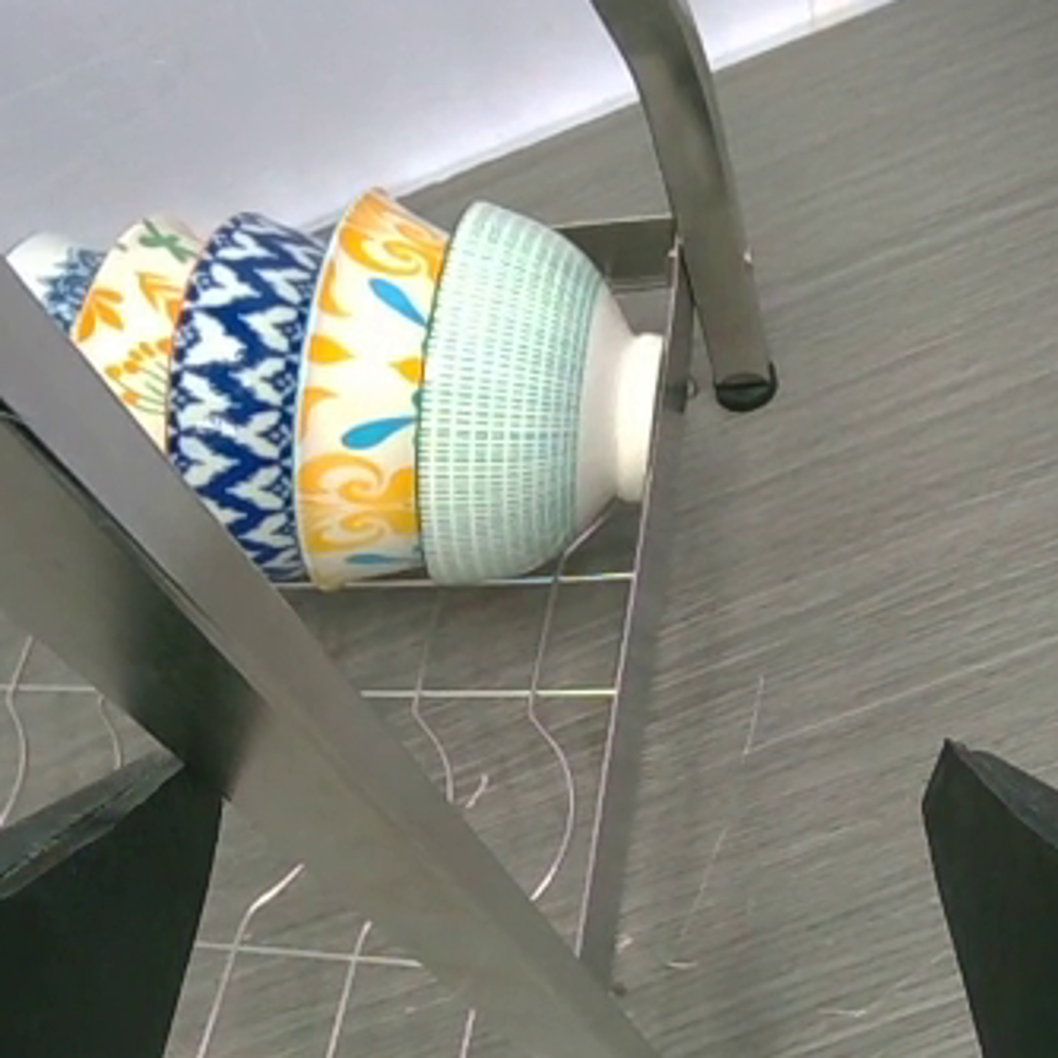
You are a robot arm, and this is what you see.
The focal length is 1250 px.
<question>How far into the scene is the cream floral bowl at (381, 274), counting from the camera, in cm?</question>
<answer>33.3 cm</answer>
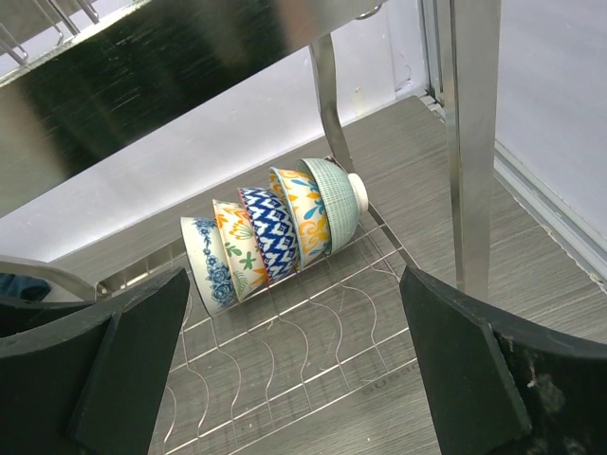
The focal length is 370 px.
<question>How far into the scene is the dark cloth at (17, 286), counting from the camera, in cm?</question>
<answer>63.6 cm</answer>
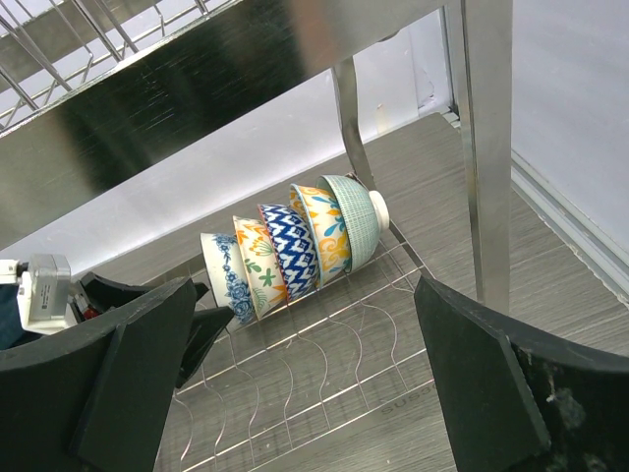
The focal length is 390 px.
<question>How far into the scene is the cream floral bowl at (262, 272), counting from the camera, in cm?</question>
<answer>38.5 cm</answer>
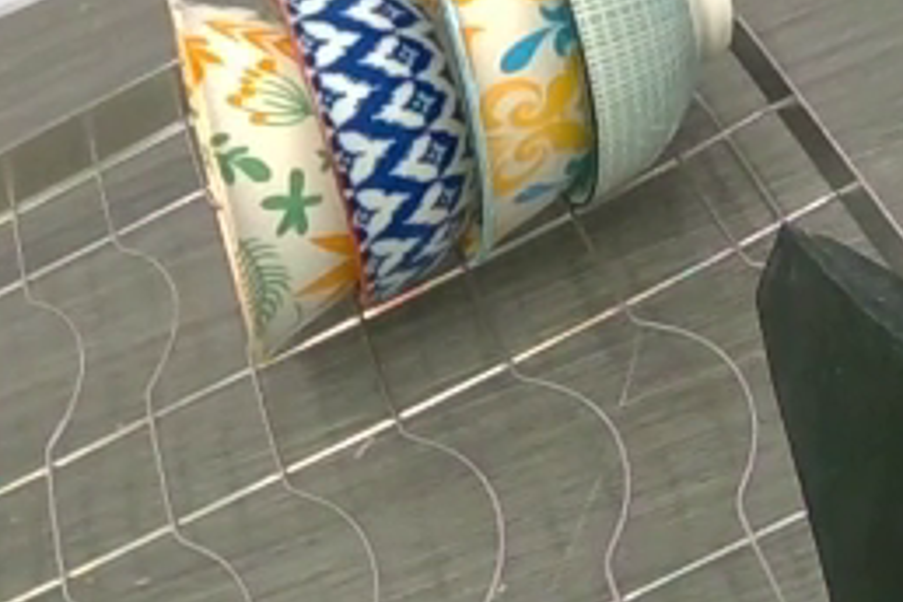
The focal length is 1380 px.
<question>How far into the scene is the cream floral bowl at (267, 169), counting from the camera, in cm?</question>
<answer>38.2 cm</answer>
